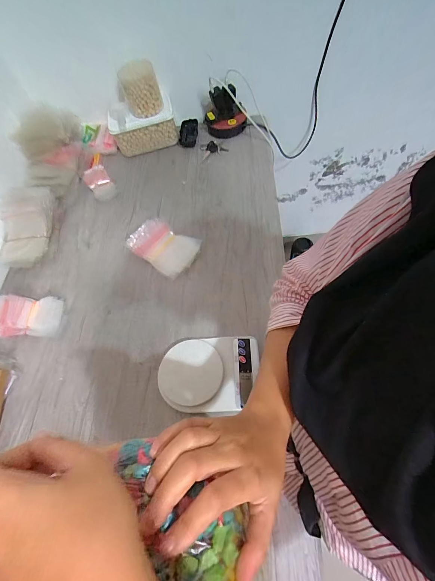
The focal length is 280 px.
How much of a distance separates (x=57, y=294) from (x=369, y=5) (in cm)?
100.3

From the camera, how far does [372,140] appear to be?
1012 millimetres

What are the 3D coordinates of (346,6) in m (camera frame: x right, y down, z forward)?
(0.291, -0.636, 0.634)

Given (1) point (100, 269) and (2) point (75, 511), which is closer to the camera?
(2) point (75, 511)

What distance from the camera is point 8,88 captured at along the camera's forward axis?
35.01 inches

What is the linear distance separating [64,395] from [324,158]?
1.113 metres

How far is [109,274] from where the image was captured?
66.7 centimetres

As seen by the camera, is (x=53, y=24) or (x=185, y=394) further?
(x=53, y=24)

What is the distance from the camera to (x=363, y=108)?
0.926m

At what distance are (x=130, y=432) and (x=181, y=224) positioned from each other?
465mm

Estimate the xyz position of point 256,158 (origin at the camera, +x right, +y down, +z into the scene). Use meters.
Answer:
(0.113, -0.383, 0.825)

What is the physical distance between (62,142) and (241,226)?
55.5 centimetres

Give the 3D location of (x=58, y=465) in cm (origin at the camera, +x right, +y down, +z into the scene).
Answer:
(-9.0, 9.8, 15.9)

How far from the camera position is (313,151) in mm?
1013

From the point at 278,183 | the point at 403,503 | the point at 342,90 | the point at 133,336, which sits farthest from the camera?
the point at 278,183

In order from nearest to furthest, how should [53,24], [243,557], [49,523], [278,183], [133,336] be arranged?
[49,523], [243,557], [133,336], [53,24], [278,183]

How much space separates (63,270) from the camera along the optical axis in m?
0.706

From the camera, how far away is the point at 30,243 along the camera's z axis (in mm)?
709

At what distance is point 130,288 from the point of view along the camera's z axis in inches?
24.88

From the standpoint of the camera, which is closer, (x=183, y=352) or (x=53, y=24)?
(x=183, y=352)

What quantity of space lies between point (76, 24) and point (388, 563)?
39.51 inches

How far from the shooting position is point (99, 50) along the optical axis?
2.373 feet

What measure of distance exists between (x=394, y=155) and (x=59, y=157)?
1149mm
